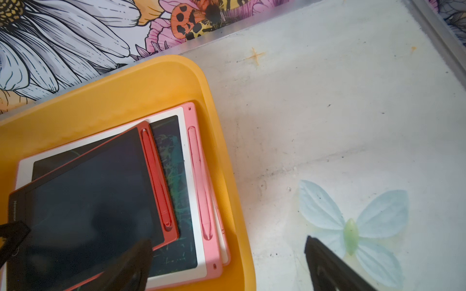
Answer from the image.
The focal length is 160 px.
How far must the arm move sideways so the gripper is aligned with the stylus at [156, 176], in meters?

Left by 0.090 meters.

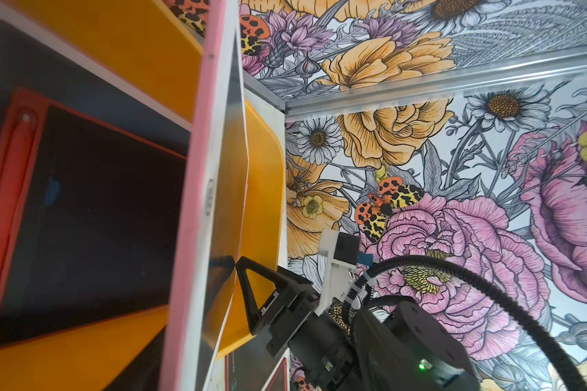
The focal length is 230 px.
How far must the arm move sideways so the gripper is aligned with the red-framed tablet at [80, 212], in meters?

Left by 0.141 meters.

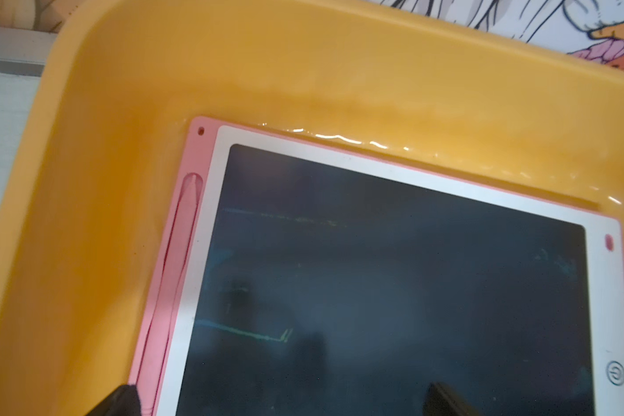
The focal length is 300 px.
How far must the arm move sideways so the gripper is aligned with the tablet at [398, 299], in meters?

Right by 0.063 meters.

